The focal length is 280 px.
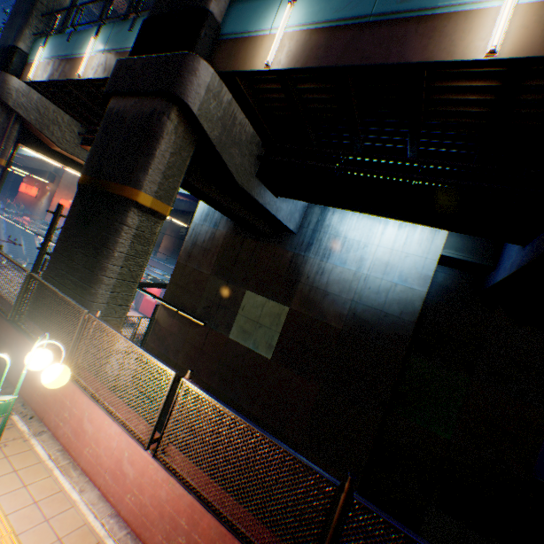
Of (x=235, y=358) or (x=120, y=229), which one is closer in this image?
(x=120, y=229)

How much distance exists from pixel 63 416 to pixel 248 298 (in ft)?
39.5

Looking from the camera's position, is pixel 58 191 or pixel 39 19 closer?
pixel 39 19

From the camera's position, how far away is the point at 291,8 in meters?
7.68

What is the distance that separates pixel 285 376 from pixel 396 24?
14137mm

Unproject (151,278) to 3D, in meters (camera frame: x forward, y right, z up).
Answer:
(22.76, -9.60, -0.54)

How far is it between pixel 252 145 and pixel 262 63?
3168 millimetres

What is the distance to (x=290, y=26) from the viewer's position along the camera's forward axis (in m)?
7.65

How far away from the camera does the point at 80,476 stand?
177 inches

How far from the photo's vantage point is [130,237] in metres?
8.49

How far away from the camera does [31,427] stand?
16.8ft

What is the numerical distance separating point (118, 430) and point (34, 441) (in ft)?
5.79

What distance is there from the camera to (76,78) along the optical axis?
12.6 metres

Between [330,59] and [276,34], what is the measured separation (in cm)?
212

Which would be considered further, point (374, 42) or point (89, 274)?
point (89, 274)

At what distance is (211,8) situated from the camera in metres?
8.49

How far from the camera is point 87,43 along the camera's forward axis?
12762 millimetres

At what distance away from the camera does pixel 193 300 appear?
733 inches

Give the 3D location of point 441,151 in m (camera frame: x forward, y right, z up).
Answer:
(8.54, 5.13, 3.65)

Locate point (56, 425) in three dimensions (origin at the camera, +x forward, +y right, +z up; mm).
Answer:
(5108, -3872, -2763)

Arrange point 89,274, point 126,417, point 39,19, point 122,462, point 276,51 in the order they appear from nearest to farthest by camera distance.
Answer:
point 122,462, point 126,417, point 276,51, point 89,274, point 39,19

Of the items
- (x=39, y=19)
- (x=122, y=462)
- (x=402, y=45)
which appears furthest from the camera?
(x=39, y=19)

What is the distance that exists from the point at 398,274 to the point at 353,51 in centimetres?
957
